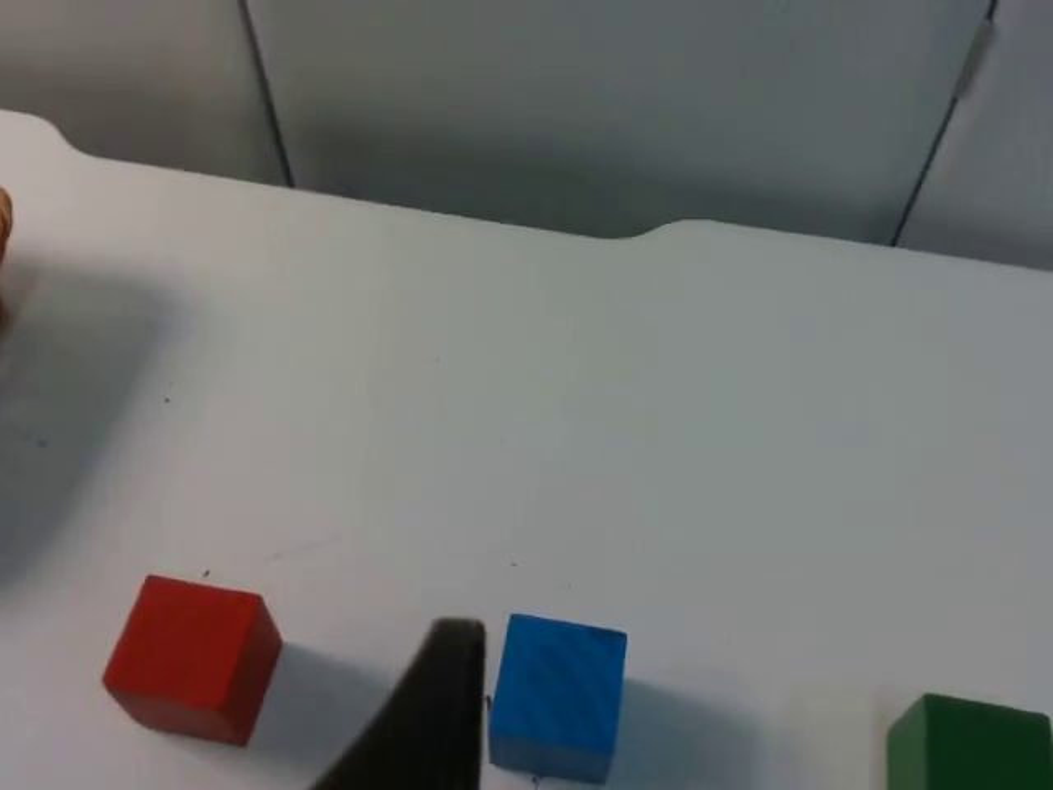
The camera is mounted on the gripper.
Question: Guess how far the red cube at (199, 645) is from the lens.
Answer: 403 mm.

Question: Give me the width of the red cube at (199, 645), please.
Answer: 64 mm.

Question: Please tell me the depth of the green cube at (948, 744) as seen from the camera.
Answer: 384 mm.

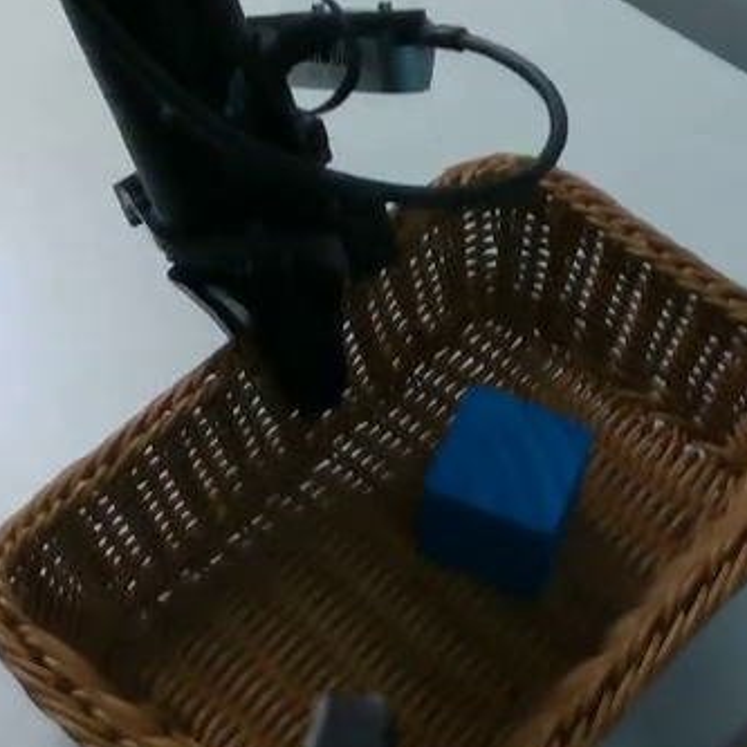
Question: Guess how far the blue cube is from the lens.
Answer: 497 mm.

Question: Give me the width of the blue cube, please.
Answer: 51 mm.

Question: Please tell me the depth of the wicker basket as seen from the camera.
Answer: 533 mm.

